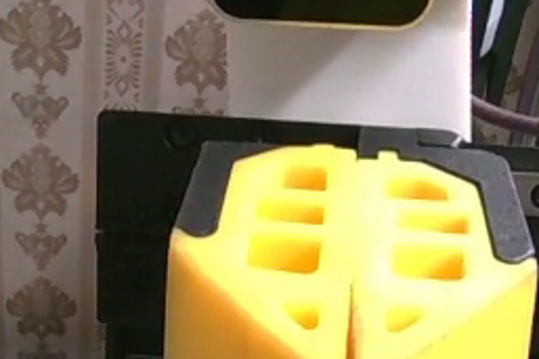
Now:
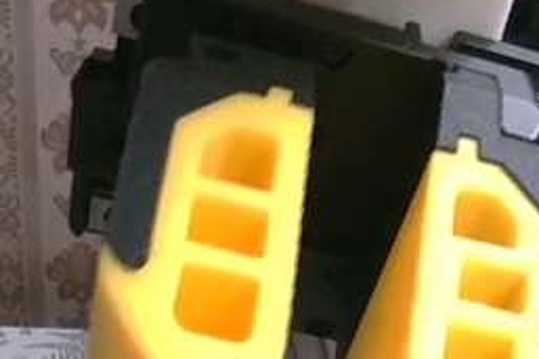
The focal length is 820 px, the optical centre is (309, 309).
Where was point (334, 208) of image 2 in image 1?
hidden
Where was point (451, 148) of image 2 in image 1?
moved
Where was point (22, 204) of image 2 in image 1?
out of view
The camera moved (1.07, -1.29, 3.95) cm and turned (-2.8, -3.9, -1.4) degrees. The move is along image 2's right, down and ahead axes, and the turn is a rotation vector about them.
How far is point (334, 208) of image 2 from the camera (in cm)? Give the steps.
Same point in image 1: hidden, so can't triangulate
Estimated depth ~ 16.1 cm
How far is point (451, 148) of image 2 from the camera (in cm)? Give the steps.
Same point in image 1: it moved, so can't triangulate
Estimated depth ~ 13.0 cm
